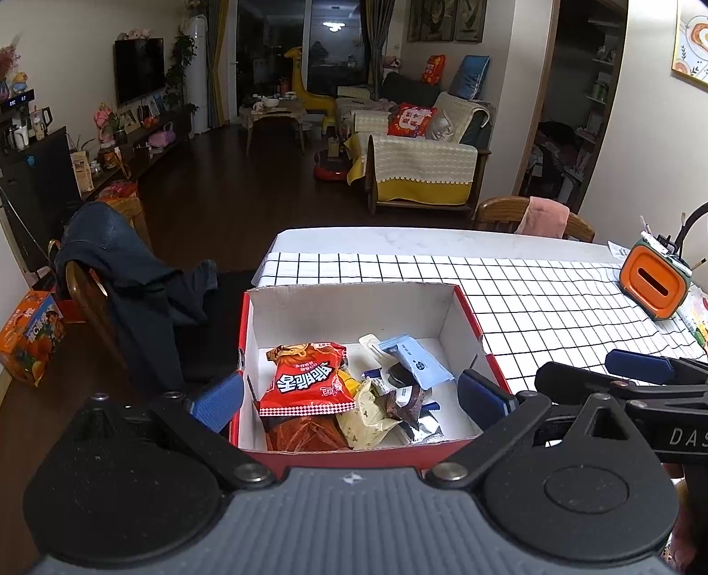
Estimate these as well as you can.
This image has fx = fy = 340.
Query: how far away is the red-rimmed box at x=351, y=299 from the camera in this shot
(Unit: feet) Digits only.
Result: 1.4
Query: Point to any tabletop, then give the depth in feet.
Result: x=557, y=299, 2.0ft
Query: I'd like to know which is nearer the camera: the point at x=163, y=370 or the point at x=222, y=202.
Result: point at x=163, y=370
